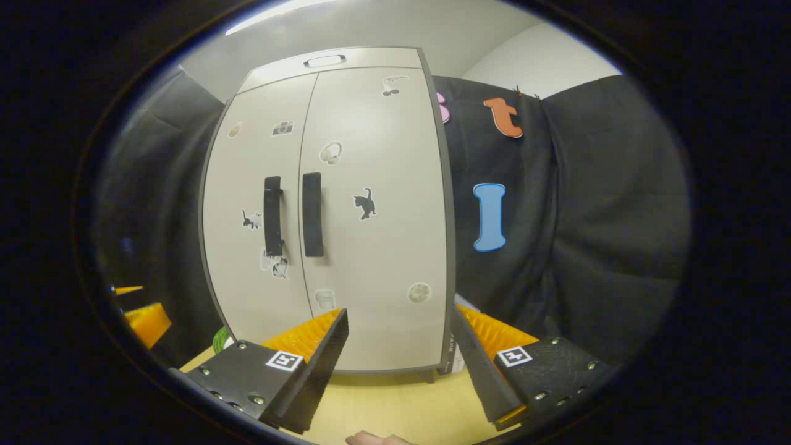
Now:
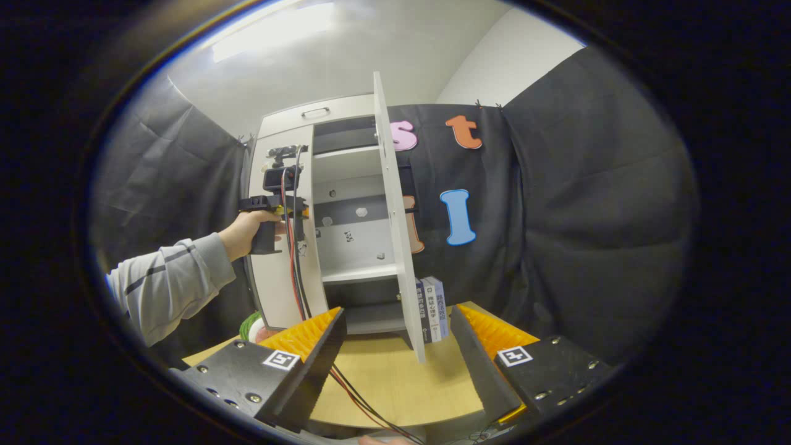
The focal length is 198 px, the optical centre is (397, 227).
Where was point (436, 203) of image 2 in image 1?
[468, 196]
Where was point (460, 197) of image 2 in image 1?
[495, 193]
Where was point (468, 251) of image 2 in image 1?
[494, 258]
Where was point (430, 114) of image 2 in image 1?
[465, 89]
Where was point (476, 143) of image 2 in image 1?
[517, 131]
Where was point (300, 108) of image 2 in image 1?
[303, 57]
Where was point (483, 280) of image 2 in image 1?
[505, 291]
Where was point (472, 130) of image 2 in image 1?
[512, 116]
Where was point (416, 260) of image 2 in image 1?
hidden
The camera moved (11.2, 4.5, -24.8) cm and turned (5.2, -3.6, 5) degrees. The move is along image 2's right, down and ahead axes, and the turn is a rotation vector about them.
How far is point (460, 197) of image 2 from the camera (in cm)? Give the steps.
In image 1: (495, 193)
Lens distortion: too large to triangulate
Depth by eye ≈ 95.8 cm
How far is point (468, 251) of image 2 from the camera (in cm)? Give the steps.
In image 1: (494, 258)
Lens distortion: too large to triangulate
Depth by eye ≈ 97.0 cm
